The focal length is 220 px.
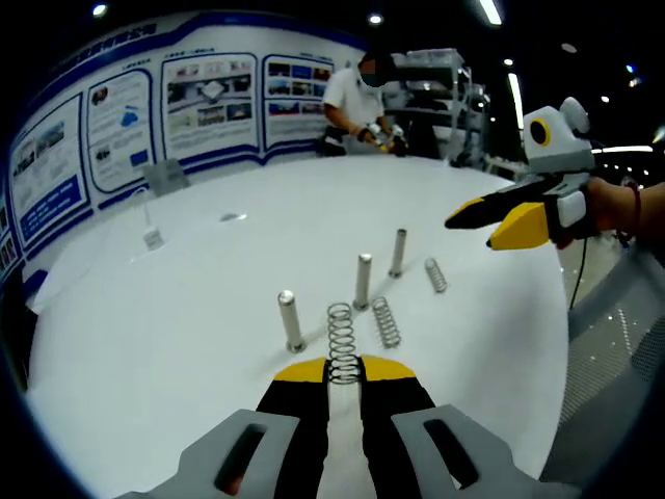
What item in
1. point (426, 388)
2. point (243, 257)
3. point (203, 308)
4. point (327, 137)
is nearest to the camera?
point (426, 388)

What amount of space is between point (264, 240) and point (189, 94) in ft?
6.630

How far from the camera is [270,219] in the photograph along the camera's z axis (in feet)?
1.346

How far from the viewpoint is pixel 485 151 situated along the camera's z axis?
309.9 cm

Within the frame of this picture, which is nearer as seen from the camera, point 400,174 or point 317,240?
point 317,240

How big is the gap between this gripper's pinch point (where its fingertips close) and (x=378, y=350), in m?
0.069

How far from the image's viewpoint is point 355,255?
0.302m

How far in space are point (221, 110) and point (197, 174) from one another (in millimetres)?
645

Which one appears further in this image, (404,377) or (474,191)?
(474,191)

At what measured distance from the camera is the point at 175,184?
3.486 ft

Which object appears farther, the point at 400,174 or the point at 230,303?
the point at 400,174

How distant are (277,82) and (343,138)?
49.30 inches

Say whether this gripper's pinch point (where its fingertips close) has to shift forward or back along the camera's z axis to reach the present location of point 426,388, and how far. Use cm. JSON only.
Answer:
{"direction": "forward", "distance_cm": 2.2}

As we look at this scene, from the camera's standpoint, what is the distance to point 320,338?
0.184 m

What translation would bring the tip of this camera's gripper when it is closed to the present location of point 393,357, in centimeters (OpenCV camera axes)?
(4.3, 2.7, 5.0)

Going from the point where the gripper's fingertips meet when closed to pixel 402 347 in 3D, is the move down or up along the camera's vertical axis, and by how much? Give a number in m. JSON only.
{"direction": "down", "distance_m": 0.022}

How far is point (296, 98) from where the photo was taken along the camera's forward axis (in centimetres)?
195.6

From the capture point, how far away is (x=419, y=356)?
0.164 m

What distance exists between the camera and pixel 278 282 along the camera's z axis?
0.822 feet

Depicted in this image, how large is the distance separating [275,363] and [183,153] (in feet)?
6.923

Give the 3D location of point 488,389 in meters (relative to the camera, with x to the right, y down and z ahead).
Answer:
(0.126, 0.111, 0.124)

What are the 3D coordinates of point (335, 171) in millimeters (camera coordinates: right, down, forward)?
(-7, -338, 846)

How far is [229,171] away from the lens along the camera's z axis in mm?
1881

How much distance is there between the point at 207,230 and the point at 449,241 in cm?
44.7

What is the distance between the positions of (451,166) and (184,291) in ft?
5.072

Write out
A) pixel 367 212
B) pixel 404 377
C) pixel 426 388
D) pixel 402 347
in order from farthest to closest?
1. pixel 367 212
2. pixel 402 347
3. pixel 426 388
4. pixel 404 377

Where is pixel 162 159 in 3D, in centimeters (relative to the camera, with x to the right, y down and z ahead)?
(-153.0, -83.5, 134.7)
